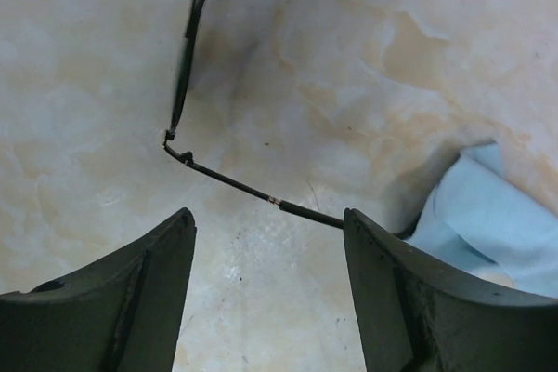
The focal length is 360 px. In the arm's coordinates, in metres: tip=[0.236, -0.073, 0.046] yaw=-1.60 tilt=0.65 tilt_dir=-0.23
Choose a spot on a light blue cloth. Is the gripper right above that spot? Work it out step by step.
Light blue cloth: pixel (480, 225)
Going straight down, the gripper lands at: (258, 187)
Gap right in the picture ~ 0.117 m
Gap up in the picture ~ -0.023 m
Picture right, in the arm's axes = (cos(yaw), sin(yaw)) = (cos(-1.60), sin(-1.60)) = (-0.029, -1.000)
Picture up, in the arm's axes = (-sin(yaw), cos(yaw)) = (1.000, -0.029)
Move = gap right * picture right + gap up * picture up = 0.117 * (-0.029, -1.000) + (-0.023) * (1.000, -0.029) = (-0.026, -0.116) m
Target = tip + move = (0.236, -0.073) + (-0.026, -0.116) = (0.210, -0.189) m
Length of the move = sqrt((-0.026)**2 + (-0.116)**2) = 0.119 m
Lined up (within 0.02 m)? 0.119 >= 0.02, so no
